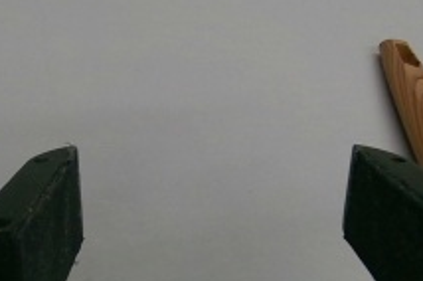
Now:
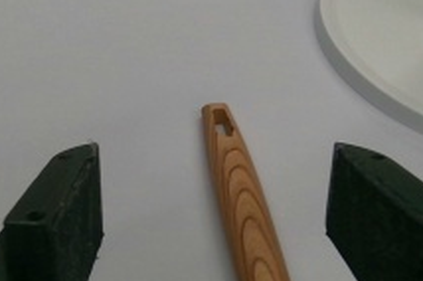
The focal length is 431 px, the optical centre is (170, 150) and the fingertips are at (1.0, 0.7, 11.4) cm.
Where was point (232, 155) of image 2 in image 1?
out of view
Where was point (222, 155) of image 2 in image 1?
[412, 81]
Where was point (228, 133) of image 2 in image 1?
[414, 65]
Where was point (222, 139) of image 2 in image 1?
[410, 68]
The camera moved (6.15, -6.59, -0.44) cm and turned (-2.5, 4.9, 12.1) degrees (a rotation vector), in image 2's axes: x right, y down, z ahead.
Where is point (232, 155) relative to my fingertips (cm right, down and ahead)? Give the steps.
Same point in image 1: out of view, so can't triangulate
Depth ≈ 21.4 cm
Right of the camera = (x - centre x) · depth / focal length = (232 - 170) · 21.4 / 431 = 3.1 cm
Down from the camera = (y - centre y) · depth / focal length = (155 - 150) · 21.4 / 431 = 0.2 cm
Offset = (right, down, depth) - fingertips = (3.1, 0.2, 21.4) - (1.0, 0.7, 11.4) = (2.1, -0.5, 10.0) cm
Between the fingers? no
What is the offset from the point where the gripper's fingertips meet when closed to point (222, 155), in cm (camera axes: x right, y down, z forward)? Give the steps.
Same point in image 1: (412, 81)
Lens distortion: small
With the camera's turn undone = (412, 81) rotated by (2.5, -4.9, -12.1) degrees = (347, 21)
Shift in y = 21 - 155 = -134 px
Pixels from centre = 21 - 150 = -129 px
Depth = (focal length · move down - pixels from centre · move ahead) / shift = (431 · (-6.59) - (-129) · (-0.44)) / (-134) = (-2840.29 - 56.76) / (-134) = -2897.05 / (-134) = 21.6 cm
Right of the camera = (x - centre x) · depth / focal length = (222 - 170) · 21.6 / 431 = 2.6 cm
Down from the camera = (y - centre y) · depth / focal length = (155 - 150) · 21.6 / 431 = 0.3 cm
Offset = (right, down, depth) - fingertips = (2.6, 0.3, 21.6) - (1.0, 0.7, 11.4) = (1.6, -0.4, 10.2) cm
Between the fingers? no
